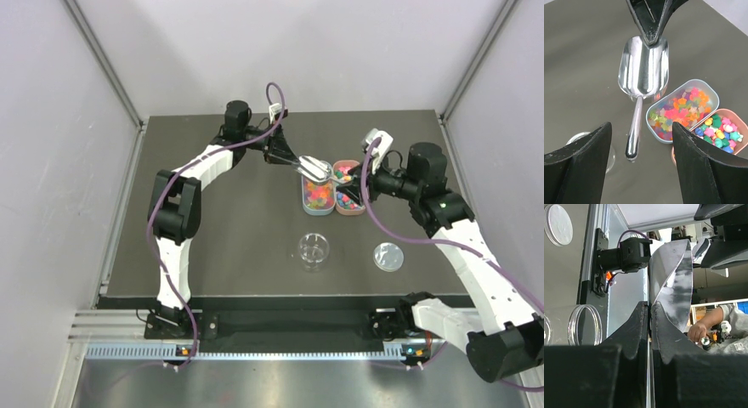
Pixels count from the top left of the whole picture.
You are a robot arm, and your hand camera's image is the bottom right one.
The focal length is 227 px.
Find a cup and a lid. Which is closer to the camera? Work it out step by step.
Cup: pixel (558, 325), depth ≈ 35.3 cm
Lid: pixel (557, 224), depth ≈ 46.1 cm
Depths: 35.3 < 46.1
Closer: cup
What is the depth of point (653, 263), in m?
0.163
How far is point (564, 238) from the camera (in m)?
0.482
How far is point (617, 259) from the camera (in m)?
0.603
